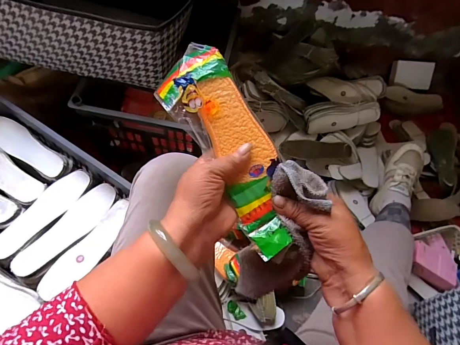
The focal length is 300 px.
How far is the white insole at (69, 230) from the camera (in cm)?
59.9
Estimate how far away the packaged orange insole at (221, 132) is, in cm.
33.4
